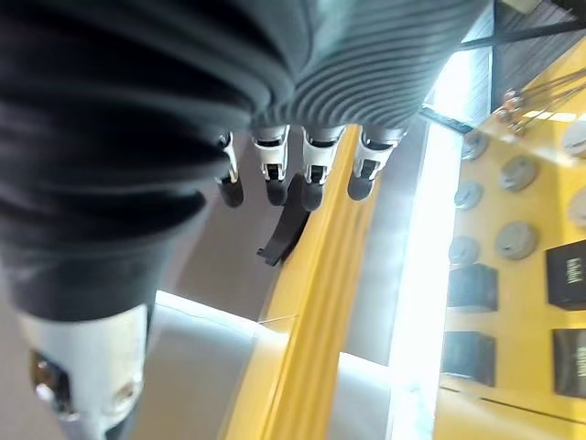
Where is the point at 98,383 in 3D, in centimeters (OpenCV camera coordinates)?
(-4.4, 3.7, 7.1)

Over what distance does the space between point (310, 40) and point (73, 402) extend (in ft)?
0.347

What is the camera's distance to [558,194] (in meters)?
0.599

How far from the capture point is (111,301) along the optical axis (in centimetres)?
6.7

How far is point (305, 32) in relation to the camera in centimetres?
6.6

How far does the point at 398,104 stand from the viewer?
0.288ft

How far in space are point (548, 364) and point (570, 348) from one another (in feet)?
0.153

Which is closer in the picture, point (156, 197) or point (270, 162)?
point (156, 197)

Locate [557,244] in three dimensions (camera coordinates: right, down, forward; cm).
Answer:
(53.8, 1.9, 55.7)

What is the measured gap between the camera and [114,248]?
0.064m

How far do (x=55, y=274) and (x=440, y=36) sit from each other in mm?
102

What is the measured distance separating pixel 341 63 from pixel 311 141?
6.0cm

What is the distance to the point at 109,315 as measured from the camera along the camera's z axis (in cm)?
6.7

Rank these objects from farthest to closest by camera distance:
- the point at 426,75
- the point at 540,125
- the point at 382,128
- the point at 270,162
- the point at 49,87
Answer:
the point at 540,125, the point at 270,162, the point at 382,128, the point at 426,75, the point at 49,87

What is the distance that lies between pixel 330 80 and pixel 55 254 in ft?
0.276

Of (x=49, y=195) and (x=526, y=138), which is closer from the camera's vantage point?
(x=49, y=195)

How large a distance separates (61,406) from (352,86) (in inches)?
4.67

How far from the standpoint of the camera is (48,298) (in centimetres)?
6.5

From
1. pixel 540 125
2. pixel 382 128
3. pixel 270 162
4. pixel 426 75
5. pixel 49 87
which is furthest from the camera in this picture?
pixel 540 125

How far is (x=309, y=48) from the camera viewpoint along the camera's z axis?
0.071 m

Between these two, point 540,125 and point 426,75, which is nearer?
point 426,75

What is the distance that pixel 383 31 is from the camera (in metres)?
0.068

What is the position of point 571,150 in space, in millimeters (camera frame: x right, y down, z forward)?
(611, -174, 596)
